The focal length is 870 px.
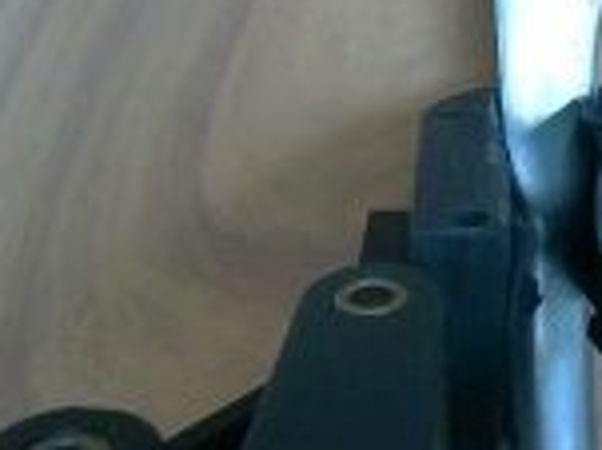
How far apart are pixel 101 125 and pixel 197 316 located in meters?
0.03

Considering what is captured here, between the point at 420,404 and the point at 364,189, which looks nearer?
the point at 420,404

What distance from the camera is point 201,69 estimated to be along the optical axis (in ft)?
0.35

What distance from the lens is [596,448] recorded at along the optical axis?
100 millimetres

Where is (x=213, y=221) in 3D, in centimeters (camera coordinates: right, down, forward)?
(-1.0, -0.1, 11.0)

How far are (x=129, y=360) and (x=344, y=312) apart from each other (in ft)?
0.15

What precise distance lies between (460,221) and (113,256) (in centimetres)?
4.9

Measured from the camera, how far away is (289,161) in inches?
4.28

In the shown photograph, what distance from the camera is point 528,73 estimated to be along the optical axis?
0.10 meters

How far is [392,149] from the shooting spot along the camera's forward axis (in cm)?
10.9

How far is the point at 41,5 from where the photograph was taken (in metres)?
0.11

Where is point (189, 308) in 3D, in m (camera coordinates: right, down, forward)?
(-0.013, 0.010, 0.111)

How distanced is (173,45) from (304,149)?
0.064ft

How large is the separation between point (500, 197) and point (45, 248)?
5.7 centimetres

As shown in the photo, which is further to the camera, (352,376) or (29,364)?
(29,364)

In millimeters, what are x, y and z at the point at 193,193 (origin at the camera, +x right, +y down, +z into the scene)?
(-12, -4, 109)

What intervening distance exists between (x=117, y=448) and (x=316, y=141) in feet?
0.17

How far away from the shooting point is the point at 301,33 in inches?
4.20

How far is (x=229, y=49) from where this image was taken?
107 millimetres

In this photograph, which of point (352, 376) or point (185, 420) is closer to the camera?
point (352, 376)

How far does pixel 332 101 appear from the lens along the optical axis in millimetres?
108
